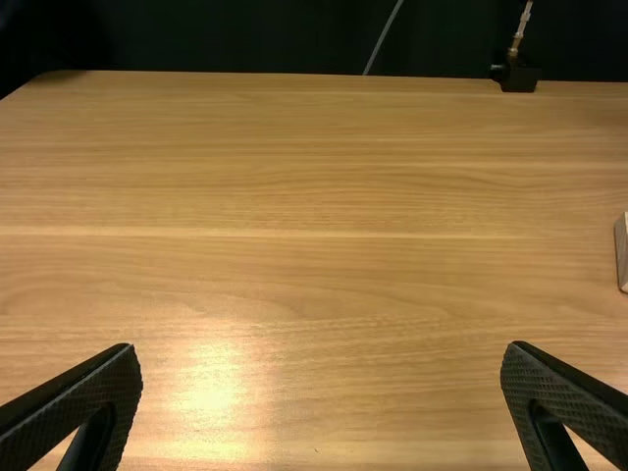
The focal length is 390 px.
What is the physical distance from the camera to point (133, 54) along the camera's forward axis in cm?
57.2

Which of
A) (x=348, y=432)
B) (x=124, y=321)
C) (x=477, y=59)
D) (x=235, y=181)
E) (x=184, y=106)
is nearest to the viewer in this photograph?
(x=348, y=432)

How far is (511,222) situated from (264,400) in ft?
0.822

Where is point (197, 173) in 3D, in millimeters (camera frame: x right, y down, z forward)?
(-116, -59, 373)

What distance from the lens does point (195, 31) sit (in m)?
0.554

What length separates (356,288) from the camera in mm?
271

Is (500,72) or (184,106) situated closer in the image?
(184,106)

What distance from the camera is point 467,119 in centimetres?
47.3

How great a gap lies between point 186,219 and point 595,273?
0.324 m

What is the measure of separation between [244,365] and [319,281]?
80 mm

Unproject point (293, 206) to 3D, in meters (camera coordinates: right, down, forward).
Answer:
(-0.021, -0.024, 0.339)

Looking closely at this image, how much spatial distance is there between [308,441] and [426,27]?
22.62 inches

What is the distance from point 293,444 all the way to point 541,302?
0.191m

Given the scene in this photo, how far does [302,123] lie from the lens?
1.495 ft

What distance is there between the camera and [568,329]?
0.249 metres

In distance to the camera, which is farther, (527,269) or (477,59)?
(477,59)

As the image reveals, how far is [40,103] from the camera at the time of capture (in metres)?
0.480

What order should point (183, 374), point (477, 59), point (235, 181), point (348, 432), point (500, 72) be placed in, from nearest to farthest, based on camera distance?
point (348, 432), point (183, 374), point (235, 181), point (500, 72), point (477, 59)

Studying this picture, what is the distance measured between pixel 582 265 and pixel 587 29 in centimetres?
46.6

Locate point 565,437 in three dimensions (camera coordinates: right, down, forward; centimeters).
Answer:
(4.2, 3.5, 6.4)

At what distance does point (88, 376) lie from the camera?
69mm

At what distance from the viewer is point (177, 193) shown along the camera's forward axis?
0.348 metres
